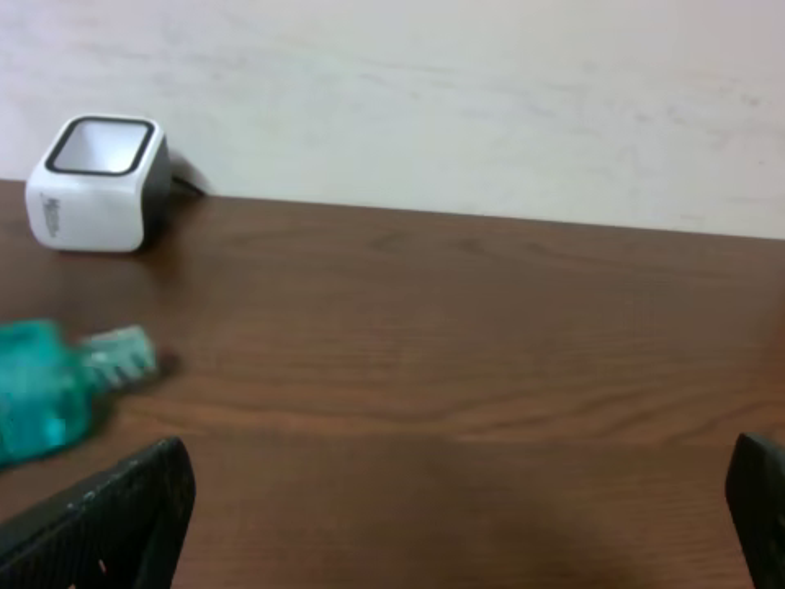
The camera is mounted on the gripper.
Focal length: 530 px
To line up with the bottle near 20,383, the gripper must shift left.
